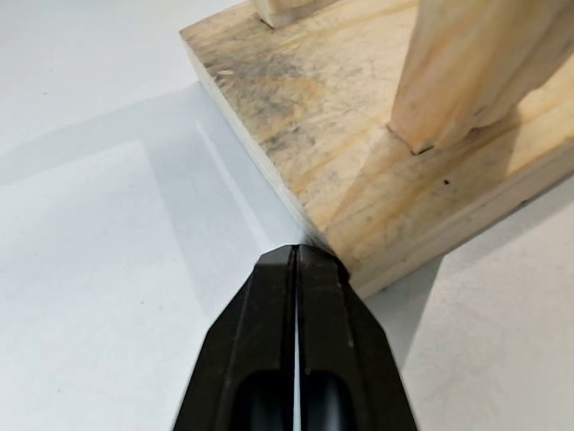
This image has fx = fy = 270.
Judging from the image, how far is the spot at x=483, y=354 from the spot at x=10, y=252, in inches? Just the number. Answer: 7.6
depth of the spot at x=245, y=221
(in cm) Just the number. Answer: 11.8
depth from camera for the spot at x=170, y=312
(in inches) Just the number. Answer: 4.0
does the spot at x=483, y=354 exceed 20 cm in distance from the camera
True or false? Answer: False.
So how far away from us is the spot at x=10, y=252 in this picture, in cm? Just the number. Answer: 12.4
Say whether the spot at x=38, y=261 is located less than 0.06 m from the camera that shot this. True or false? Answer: False.
